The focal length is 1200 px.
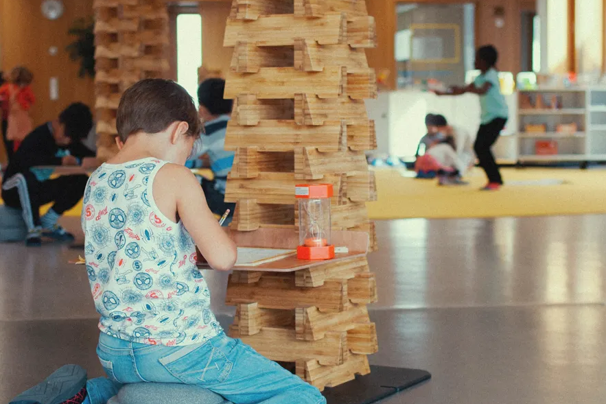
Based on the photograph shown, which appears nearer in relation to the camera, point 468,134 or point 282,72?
point 282,72

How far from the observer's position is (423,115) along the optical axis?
2189 cm

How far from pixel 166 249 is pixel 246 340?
3.05 feet

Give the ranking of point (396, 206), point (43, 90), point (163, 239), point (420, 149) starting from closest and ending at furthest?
point (163, 239), point (396, 206), point (420, 149), point (43, 90)

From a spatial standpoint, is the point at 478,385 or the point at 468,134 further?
the point at 468,134

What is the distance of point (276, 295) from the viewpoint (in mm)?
4160

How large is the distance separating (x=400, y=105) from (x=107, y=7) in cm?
1165

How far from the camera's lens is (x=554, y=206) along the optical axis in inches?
477

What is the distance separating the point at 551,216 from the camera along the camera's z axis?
36.2 ft

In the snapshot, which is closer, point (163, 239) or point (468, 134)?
point (163, 239)

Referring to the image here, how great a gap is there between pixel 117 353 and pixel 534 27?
23.3 metres

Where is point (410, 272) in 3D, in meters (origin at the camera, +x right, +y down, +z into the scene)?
(0.65, 0.43, 7.31)

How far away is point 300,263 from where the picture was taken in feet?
11.8

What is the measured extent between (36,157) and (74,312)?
371 cm

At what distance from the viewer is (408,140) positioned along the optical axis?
21696 mm

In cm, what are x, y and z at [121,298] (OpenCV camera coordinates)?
(-52, 27, 341)

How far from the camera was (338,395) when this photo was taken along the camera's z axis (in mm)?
4088

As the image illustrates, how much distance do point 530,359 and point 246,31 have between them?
1.71 meters

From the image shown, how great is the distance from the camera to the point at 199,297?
3464 millimetres

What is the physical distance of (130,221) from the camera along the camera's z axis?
131 inches

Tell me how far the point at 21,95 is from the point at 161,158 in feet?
37.4

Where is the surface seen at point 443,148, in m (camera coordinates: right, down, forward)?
(1.90, -0.73, 16.29)

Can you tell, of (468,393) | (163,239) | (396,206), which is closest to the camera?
(163,239)
